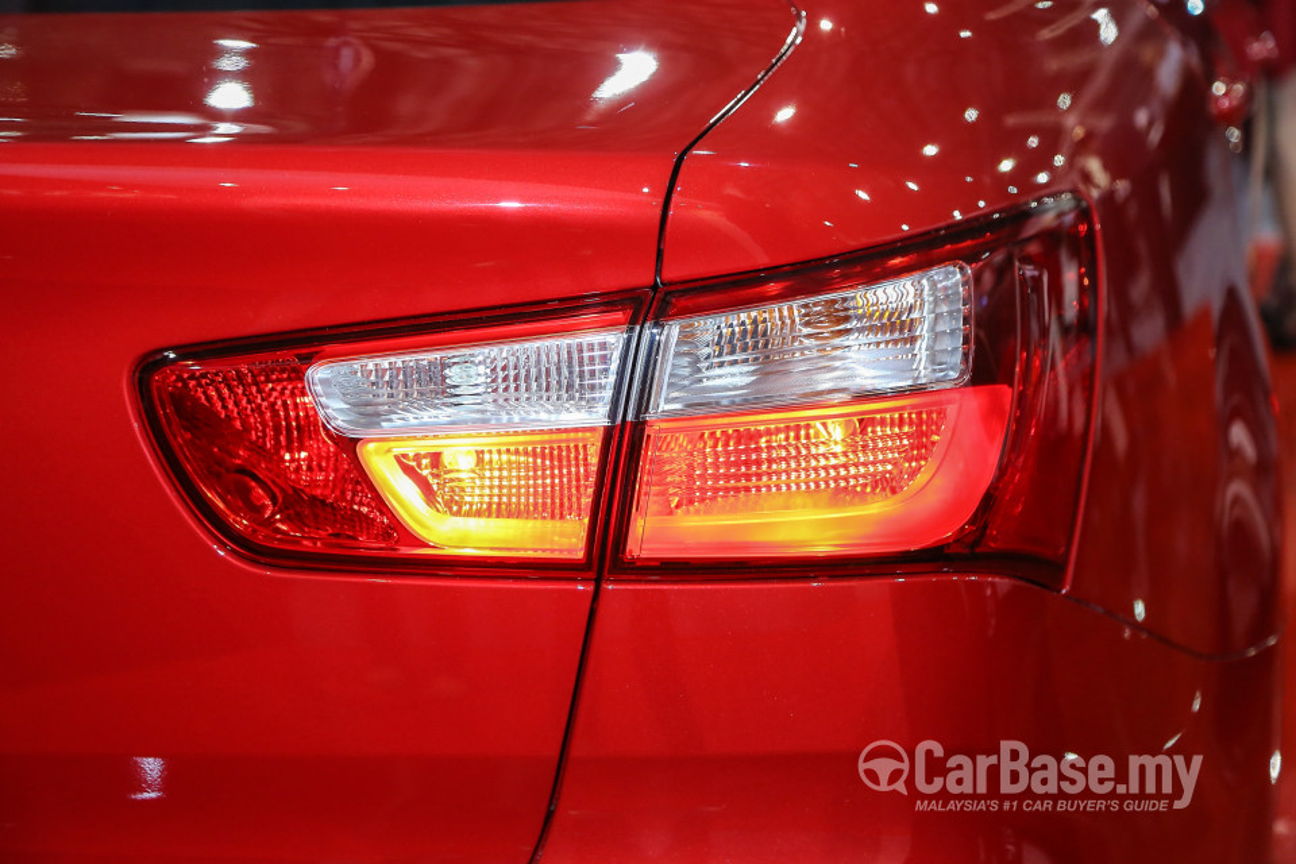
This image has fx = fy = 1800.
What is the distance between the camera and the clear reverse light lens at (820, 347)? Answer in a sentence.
Its depth is about 103.3 cm.
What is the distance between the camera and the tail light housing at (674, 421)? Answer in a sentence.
Its depth is about 104.2 cm.
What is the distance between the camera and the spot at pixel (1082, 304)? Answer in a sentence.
Its depth is about 105.8 cm.
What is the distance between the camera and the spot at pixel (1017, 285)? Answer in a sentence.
Its depth is about 103.9 cm.
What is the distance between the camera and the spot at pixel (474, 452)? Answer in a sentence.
Its depth is about 104.9 cm.
